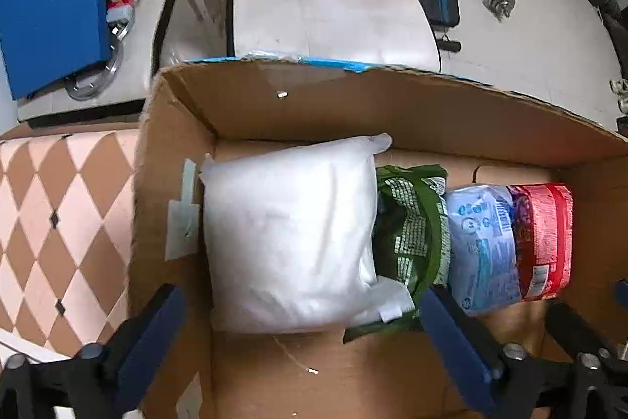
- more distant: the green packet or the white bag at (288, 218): the green packet
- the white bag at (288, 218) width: 85mm
